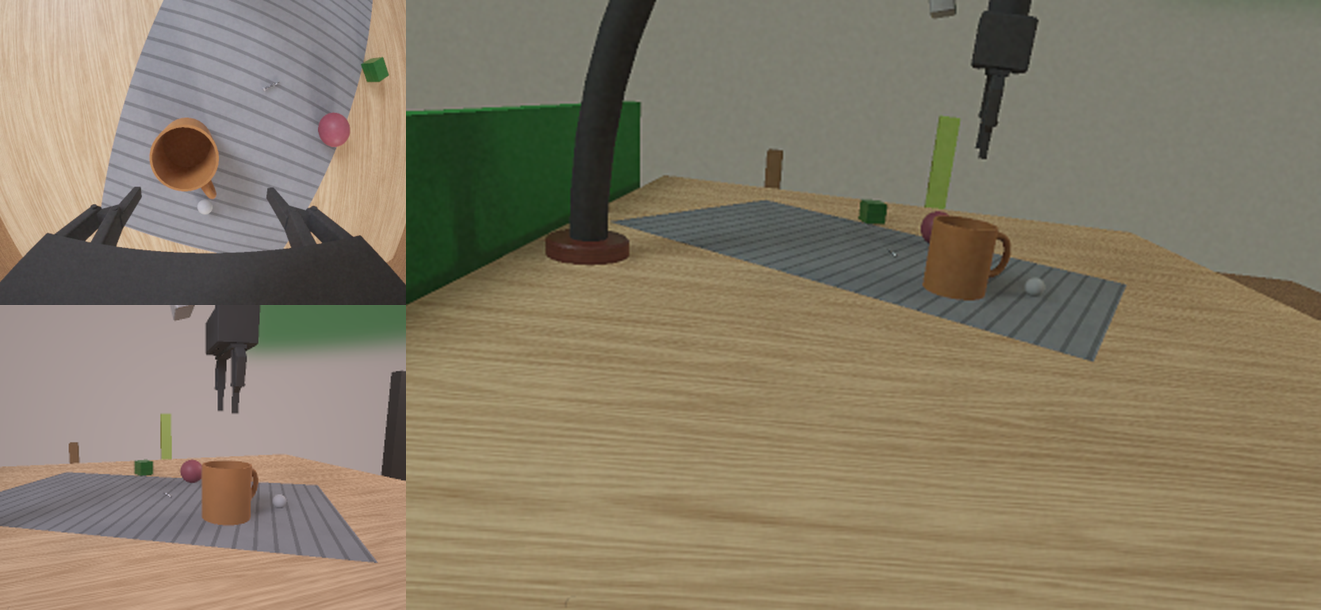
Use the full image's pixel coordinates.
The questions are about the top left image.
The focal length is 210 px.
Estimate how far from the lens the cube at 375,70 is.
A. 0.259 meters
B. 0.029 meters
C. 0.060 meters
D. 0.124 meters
A. 0.259 meters
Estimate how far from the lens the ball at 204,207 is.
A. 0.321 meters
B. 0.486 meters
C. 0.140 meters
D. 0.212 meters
A. 0.321 meters
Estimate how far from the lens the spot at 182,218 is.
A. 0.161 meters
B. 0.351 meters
B. 0.351 meters
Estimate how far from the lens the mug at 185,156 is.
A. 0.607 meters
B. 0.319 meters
B. 0.319 meters
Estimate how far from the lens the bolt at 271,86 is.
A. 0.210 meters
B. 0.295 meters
B. 0.295 meters
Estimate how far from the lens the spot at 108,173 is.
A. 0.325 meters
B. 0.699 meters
A. 0.325 meters
